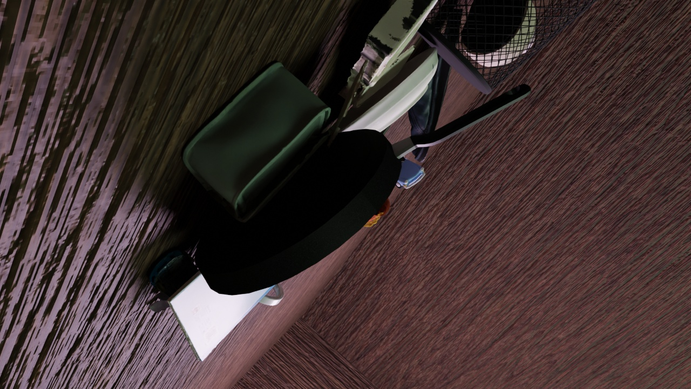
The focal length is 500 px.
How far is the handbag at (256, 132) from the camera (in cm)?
44.2
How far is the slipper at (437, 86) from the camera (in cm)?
84.5
